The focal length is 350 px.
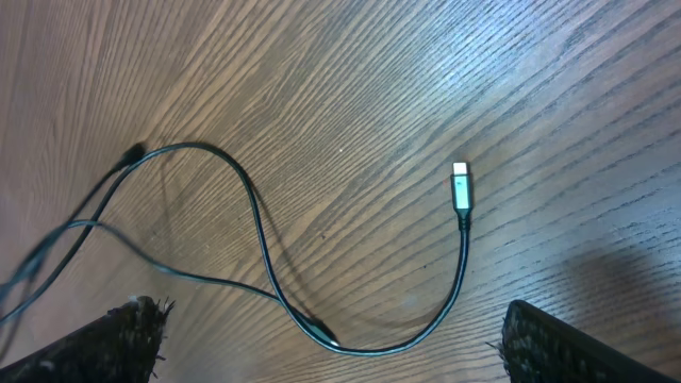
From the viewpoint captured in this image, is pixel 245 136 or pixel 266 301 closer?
pixel 245 136

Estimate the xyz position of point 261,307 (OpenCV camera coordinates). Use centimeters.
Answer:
(-7.5, 11.6, 34.0)

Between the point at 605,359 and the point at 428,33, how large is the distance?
0.172 metres

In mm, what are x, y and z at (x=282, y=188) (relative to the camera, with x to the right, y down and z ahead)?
(-44, -1, 278)

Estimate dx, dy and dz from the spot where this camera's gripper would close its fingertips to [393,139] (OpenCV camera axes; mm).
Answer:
(35, -66, 123)

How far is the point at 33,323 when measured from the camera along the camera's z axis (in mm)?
795

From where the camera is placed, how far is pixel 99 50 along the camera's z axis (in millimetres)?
344

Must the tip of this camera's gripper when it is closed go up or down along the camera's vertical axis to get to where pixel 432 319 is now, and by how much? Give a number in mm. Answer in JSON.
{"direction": "down", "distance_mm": 57}

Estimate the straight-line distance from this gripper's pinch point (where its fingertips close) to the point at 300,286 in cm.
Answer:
21.6

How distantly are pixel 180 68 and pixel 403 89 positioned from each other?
0.658 feet

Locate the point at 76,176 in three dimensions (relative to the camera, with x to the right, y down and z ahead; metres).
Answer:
(-0.348, -0.019, 0.455)

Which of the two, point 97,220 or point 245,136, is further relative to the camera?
point 97,220

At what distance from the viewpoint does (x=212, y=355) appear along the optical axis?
418mm

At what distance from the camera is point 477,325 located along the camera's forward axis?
0.228 metres

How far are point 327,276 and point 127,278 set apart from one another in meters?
0.341

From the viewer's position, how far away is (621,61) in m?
0.153

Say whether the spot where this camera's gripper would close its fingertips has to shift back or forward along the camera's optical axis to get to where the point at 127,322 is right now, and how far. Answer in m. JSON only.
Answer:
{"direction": "back", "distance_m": 0.017}

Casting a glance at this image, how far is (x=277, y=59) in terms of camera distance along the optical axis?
24.2cm

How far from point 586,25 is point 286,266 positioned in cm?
25.8

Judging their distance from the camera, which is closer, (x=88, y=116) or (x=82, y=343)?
(x=82, y=343)

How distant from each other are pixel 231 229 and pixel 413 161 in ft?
0.629

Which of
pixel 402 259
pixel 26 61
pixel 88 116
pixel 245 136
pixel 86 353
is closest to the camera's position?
pixel 86 353

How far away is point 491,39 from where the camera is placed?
0.175 meters

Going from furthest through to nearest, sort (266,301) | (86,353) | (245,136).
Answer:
(266,301), (245,136), (86,353)

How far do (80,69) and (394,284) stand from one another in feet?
1.307

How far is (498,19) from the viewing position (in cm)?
17.1

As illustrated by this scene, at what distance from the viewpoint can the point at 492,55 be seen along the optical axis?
0.579ft
